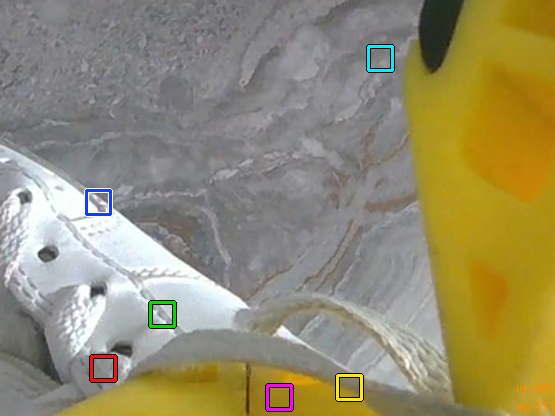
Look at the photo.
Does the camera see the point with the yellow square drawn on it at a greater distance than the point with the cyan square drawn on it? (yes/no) no
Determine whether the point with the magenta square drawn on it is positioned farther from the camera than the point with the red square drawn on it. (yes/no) no
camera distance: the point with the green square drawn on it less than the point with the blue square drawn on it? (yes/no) yes
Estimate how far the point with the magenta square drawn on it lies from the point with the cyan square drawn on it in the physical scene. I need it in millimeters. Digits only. 184
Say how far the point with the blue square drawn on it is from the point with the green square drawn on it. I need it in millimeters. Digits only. 41
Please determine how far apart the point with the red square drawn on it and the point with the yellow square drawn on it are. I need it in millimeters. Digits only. 51
